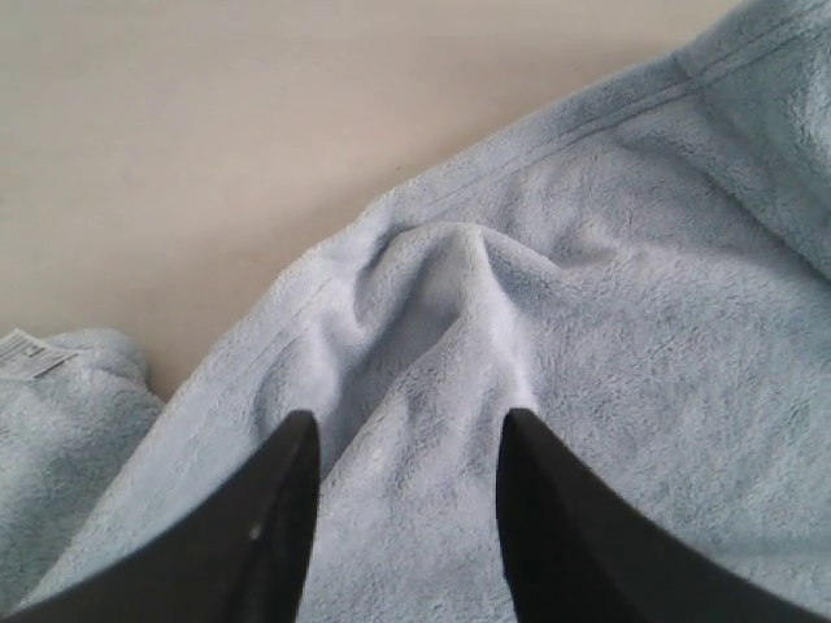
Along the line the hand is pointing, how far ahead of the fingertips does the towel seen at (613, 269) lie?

17.4 cm.

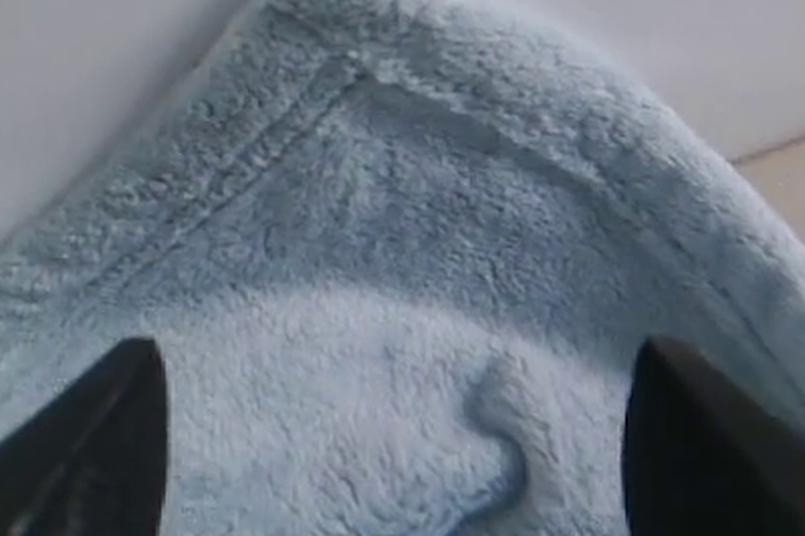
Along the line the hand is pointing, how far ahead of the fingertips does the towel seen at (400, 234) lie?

9.1 cm.

